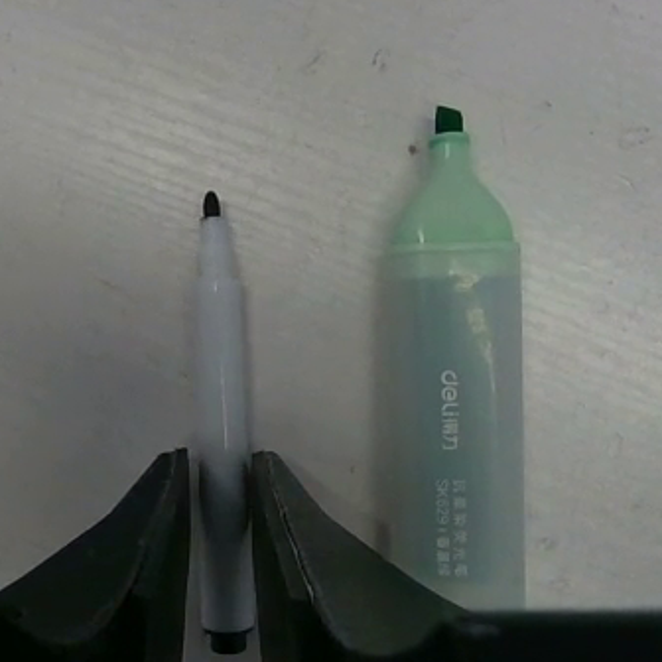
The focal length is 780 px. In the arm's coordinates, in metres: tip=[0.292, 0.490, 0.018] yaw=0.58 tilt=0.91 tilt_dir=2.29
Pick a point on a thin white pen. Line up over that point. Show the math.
Thin white pen: at (229, 607)
Going straight down, the gripper lands at: (217, 446)
Gap right in the picture ≈ 0.003 m
Gap up in the picture ≈ -0.030 m
Picture right, in the arm's axes = (cos(yaw), sin(yaw)) = (cos(0.58), sin(0.58)) = (0.836, 0.548)
Picture up, in the arm's axes = (-sin(yaw), cos(yaw)) = (-0.548, 0.836)
Move = gap right × picture right + gap up × picture up = 0.003 × (0.836, 0.548) + (-0.030) × (-0.548, 0.836) = (0.019, -0.023) m
Target = tip + move = (0.292, 0.490) + (0.019, -0.023) = (0.311, 0.467) m
Length of the move = √(0.019² + (-0.023)²) = 0.030 m
Lined up already (within 0.02 m)? 0.030 ≥ 0.02, so no
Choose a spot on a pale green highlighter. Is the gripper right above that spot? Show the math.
Pale green highlighter: at (452, 266)
Going straight down, the gripper lands at: (217, 446)
Gap right in the picture ≈ 0.043 m
Gap up in the picture ≈ 0.033 m
Picture right, in the arm's axes = (cos(yaw), sin(yaw)) = (cos(0.58), sin(0.58)) = (0.836, 0.548)
Picture up, in the arm's axes = (-sin(yaw), cos(yaw)) = (-0.548, 0.836)
Move = gap right × picture right + gap up × picture up = 0.043 × (0.836, 0.548) + 0.033 × (-0.548, 0.836) = (0.018, 0.051) m
Target = tip + move = (0.292, 0.490) + (0.018, 0.051) = (0.310, 0.541) m
Length of the move = √(0.018² + 0.051²) = 0.054 m
Lined up (within 0.02 m)? 0.054 ≥ 0.02, so no
